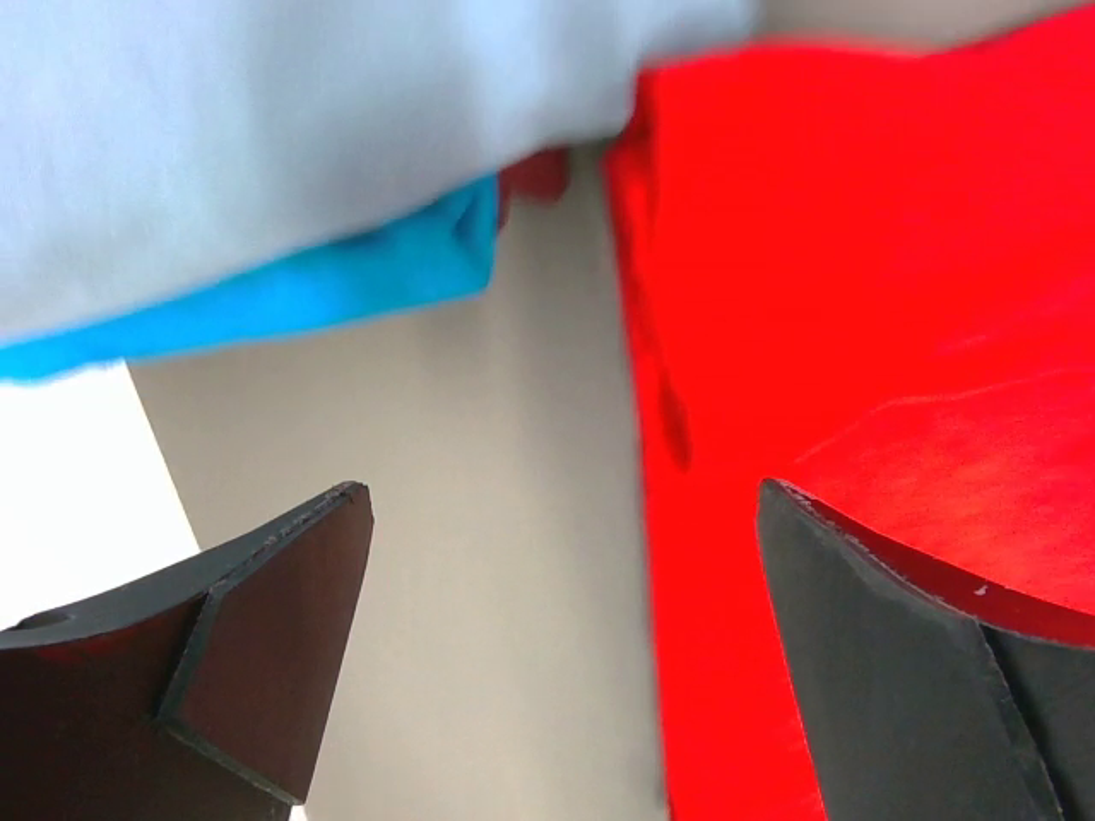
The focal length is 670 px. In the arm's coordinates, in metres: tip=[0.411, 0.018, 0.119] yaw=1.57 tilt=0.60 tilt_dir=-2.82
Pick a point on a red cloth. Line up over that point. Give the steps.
Red cloth: pixel (858, 230)
Going straight down, the gripper lands at: (624, 385)
Gap right in the picture: about 0.072 m
Gap up in the picture: about 0.054 m
Picture right, in the arm's axes = (cos(yaw), sin(yaw)) = (cos(1.57), sin(1.57)) = (0.001, 1.000)
Picture up, in the arm's axes = (-sin(yaw), cos(yaw)) = (-1.000, 0.001)
Move = gap right * picture right + gap up * picture up = 0.072 * (0.001, 1.000) + 0.054 * (-1.000, 0.001) = (-0.054, 0.072) m
New position = tip + move = (0.411, 0.018) + (-0.054, 0.072) = (0.357, 0.090) m
Length of the move = sqrt((-0.054)^2 + 0.072^2) = 0.090 m
Lined up already (within 0.02 m)? 0.090 >= 0.02, so no
